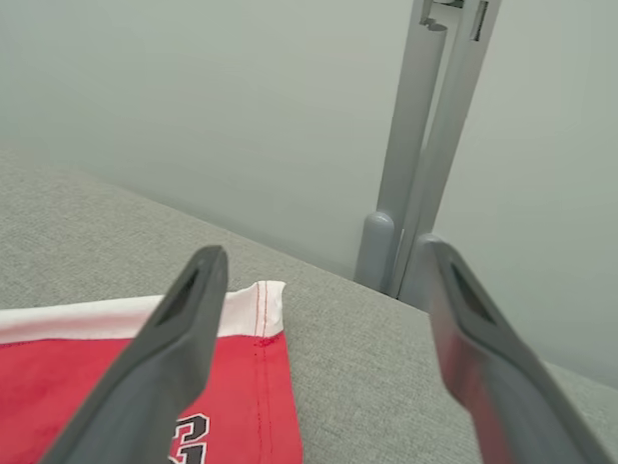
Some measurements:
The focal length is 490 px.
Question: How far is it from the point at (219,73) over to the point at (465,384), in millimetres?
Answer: 609 millimetres

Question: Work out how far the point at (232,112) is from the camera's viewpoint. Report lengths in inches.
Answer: 26 inches

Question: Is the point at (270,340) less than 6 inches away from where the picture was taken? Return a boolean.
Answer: false

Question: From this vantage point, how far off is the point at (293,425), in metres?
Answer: 0.22 metres

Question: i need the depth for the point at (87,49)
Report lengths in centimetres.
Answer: 72 centimetres

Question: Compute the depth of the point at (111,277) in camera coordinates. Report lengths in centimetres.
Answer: 31 centimetres

